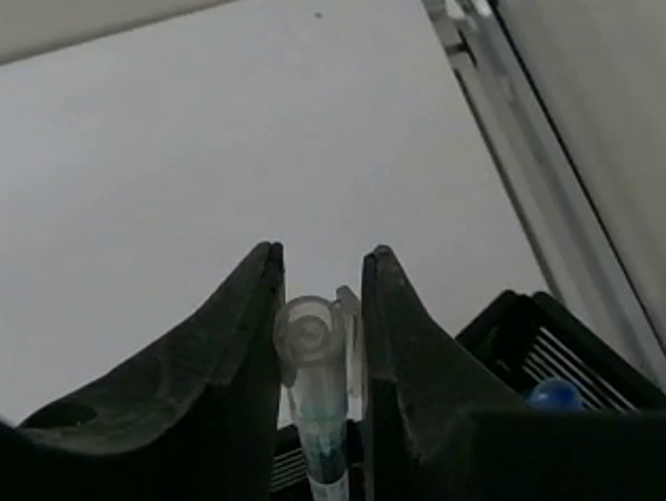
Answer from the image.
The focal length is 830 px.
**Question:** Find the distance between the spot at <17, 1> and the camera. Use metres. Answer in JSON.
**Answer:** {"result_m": 0.484}

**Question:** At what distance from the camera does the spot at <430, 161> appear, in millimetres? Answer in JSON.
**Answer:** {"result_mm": 479}

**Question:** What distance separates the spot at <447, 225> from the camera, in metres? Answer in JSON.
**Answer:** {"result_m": 0.463}

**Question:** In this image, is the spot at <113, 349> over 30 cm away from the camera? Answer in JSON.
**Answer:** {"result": true}

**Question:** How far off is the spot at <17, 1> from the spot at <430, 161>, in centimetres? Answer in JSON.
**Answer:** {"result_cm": 26.3}

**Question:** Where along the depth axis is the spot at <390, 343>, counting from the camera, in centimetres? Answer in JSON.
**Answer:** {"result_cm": 9.9}

